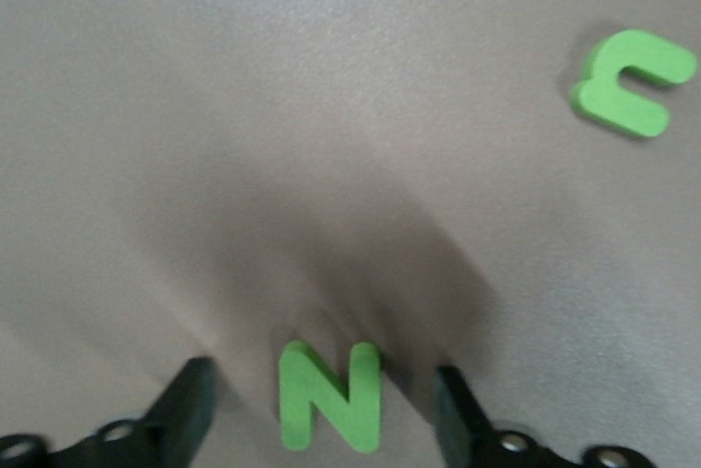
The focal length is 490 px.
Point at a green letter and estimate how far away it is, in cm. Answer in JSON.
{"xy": [308, 384], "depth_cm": 14.4}
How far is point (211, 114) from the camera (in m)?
0.139
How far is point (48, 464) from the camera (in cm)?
10.7
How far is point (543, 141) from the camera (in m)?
0.135
